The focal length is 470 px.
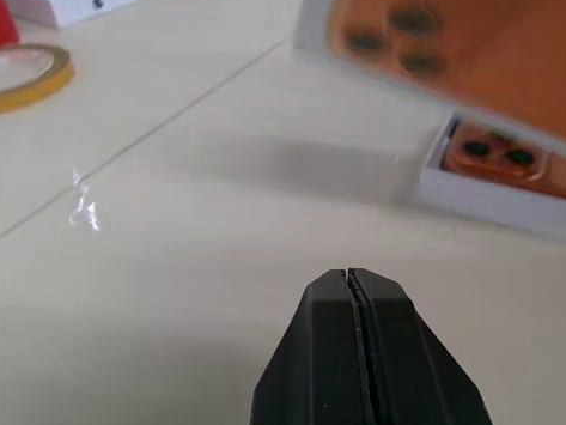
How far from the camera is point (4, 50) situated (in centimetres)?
39.8

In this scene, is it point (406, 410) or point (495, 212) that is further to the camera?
point (495, 212)

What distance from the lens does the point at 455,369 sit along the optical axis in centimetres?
6.6

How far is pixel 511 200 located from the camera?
0.216 metres

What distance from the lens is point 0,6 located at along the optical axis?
42.5cm

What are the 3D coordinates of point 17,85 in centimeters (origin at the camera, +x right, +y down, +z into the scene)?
(-20.1, -9.6, 36.9)

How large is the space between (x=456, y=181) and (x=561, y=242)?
0.054m

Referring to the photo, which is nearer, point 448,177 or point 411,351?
point 411,351

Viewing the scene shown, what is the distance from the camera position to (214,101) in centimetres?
32.4

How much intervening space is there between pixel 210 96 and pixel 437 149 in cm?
16.3

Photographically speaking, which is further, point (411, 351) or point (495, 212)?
point (495, 212)

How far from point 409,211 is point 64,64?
11.54 inches

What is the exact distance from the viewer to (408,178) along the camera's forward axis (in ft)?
0.796

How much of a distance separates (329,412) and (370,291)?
2.7cm

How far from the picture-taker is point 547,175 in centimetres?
21.3

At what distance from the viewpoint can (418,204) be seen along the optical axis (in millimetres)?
227

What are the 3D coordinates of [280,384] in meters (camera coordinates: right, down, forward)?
(0.000, 0.024, 0.066)

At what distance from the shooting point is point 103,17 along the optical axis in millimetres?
482

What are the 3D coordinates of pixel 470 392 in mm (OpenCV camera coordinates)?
(26, 25, 63)
